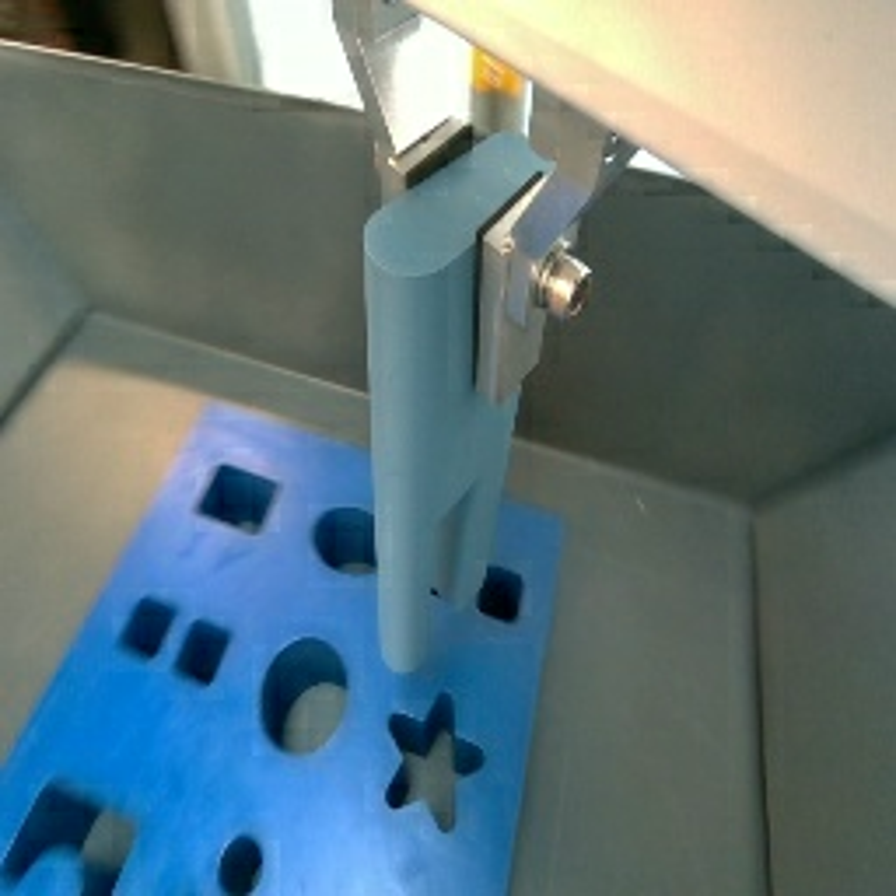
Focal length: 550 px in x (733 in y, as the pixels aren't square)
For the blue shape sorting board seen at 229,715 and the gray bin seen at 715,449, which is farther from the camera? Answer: gray bin
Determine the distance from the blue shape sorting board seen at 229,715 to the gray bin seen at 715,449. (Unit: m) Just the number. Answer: 0.31
